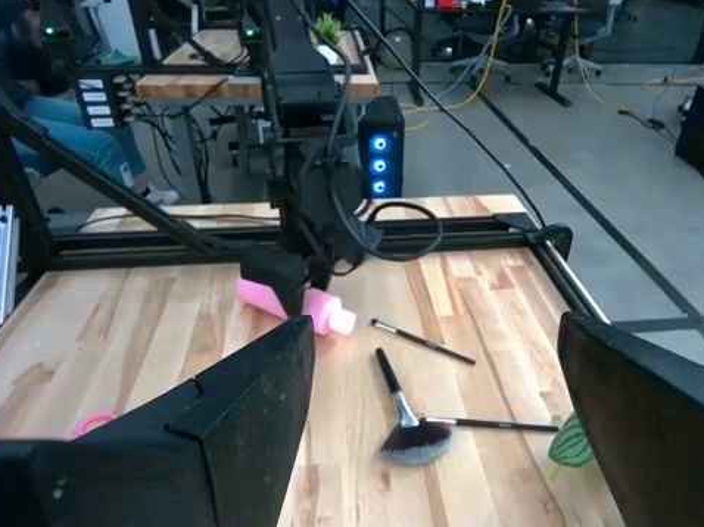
(1) How much approach distance remains between the fingertips and the thin dark-handled brush near (416, 443)?
A: 17 centimeters
B: 27 centimeters
Solution: B: 27 centimeters
(2) From the camera's perspective on the wrist, up or down to point at the thin dark-handled brush near (416, 443)?
A: up
B: down
Solution: B: down
